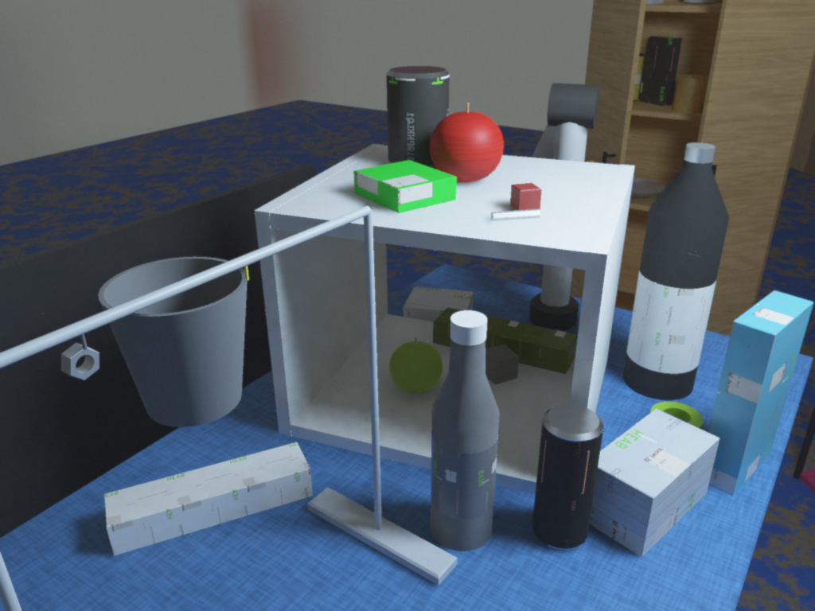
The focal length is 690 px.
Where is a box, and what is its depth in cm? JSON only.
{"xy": [755, 386], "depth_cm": 65.4}
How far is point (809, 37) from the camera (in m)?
1.654
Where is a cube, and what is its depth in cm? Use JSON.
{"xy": [525, 196], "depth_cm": 67.3}
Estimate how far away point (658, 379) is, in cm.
85.7
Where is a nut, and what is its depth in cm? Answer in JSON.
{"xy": [72, 359], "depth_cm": 35.3}
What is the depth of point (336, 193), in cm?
74.0
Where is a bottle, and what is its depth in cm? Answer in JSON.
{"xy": [676, 280], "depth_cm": 79.6}
